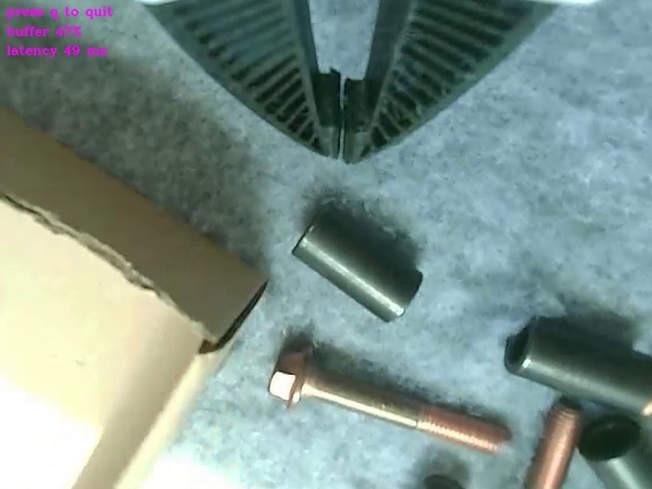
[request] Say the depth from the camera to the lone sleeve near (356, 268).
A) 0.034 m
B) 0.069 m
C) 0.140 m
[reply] C) 0.140 m
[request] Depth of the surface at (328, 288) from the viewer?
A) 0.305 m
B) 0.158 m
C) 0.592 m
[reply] B) 0.158 m
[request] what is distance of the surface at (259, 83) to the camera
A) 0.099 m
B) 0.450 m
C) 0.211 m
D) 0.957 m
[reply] A) 0.099 m
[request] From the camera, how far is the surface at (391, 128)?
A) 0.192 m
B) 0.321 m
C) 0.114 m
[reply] C) 0.114 m
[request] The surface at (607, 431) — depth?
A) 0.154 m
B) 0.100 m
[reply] A) 0.154 m
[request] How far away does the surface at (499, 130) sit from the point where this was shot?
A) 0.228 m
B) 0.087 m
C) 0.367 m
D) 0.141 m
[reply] D) 0.141 m
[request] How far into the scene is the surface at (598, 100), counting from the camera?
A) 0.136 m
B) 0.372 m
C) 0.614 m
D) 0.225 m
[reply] A) 0.136 m
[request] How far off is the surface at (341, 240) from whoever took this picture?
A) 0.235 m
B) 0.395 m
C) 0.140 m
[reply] C) 0.140 m
